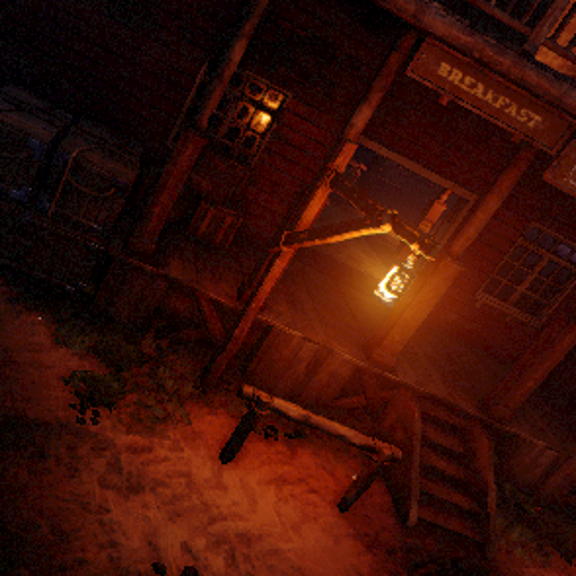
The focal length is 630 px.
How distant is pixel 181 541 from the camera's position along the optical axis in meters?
5.35

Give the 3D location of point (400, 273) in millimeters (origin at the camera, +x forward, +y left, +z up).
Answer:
(6065, -968, 125)

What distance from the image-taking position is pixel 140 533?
16.9 ft

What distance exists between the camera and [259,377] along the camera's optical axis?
8.55m

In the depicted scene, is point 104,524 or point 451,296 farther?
point 451,296

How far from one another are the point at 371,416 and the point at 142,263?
3.97 m

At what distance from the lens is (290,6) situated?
946 centimetres

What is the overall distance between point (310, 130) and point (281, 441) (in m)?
5.03

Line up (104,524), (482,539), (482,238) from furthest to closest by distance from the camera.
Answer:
1. (482,238)
2. (482,539)
3. (104,524)

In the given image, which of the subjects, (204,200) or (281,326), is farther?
(204,200)

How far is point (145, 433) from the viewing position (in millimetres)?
6354

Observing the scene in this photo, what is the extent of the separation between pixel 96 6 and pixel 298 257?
5280 millimetres

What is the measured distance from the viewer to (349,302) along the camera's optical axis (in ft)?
35.1

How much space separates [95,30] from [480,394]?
793 cm

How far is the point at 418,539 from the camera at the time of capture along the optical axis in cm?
757

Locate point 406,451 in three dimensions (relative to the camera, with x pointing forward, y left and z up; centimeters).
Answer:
(820, -141, -206)

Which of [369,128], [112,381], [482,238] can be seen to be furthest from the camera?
[482,238]

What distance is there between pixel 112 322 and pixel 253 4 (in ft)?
13.4

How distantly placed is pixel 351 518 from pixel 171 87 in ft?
21.8

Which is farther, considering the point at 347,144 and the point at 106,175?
the point at 106,175

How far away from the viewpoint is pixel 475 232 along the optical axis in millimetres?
8352

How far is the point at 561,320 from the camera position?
921cm

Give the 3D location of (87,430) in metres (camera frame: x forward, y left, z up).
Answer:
(5.90, 2.00, -1.41)
